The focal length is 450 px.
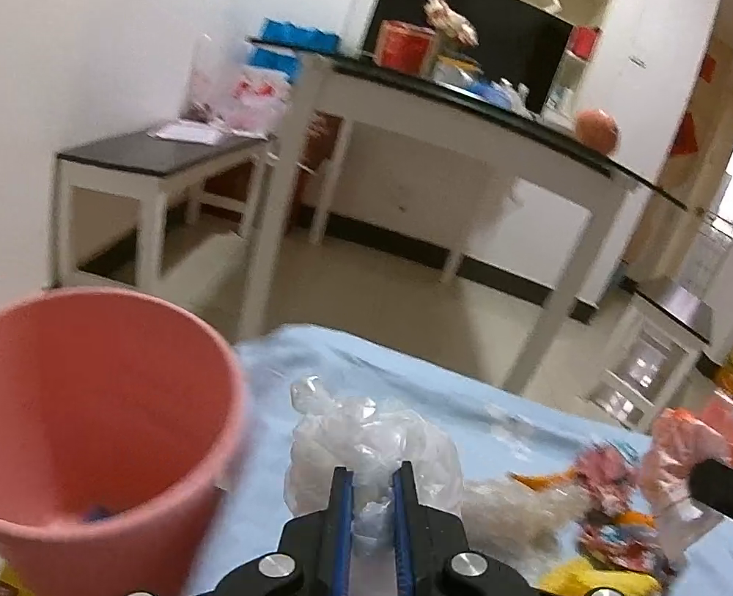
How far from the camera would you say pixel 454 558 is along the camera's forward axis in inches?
2.84

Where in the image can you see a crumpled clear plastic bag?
(370, 436)

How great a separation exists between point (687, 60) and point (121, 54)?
226.4 cm

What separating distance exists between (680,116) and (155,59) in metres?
2.176

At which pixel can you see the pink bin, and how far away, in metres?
(77, 407), 0.327 metres

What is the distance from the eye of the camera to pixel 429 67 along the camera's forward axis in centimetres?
141.8

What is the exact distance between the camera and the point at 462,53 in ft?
4.744

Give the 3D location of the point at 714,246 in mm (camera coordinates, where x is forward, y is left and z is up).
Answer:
(2549, -2494, 475)

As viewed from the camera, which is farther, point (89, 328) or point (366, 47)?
point (366, 47)

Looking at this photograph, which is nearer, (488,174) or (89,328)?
(89,328)

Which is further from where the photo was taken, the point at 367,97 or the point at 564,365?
the point at 564,365

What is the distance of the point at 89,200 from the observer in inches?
40.77

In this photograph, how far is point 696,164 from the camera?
2.720m

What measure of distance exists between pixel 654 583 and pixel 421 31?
1.624 metres

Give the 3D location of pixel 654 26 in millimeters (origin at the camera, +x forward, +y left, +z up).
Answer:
(1485, -1293, 1316)

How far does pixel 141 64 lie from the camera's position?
1.040m

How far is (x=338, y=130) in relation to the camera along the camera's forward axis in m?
1.738

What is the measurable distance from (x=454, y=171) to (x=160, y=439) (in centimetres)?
178.2

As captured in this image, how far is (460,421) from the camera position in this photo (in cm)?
35.5
